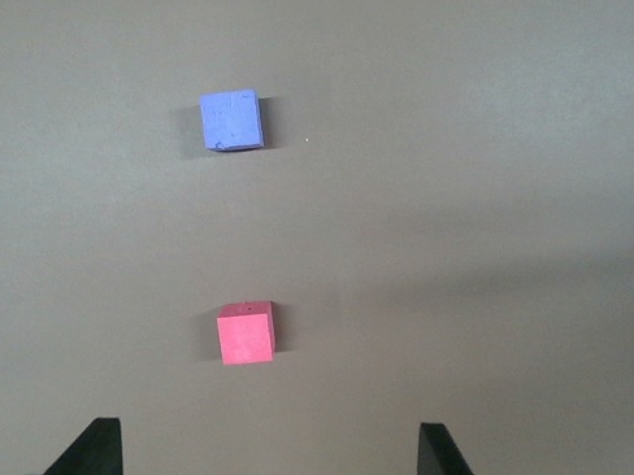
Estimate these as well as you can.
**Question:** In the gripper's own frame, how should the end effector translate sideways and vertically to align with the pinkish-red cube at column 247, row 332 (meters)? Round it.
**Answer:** left: 0.06 meters and down: 0.06 meters

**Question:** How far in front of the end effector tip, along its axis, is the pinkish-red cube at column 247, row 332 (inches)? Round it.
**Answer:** approx. 17 inches

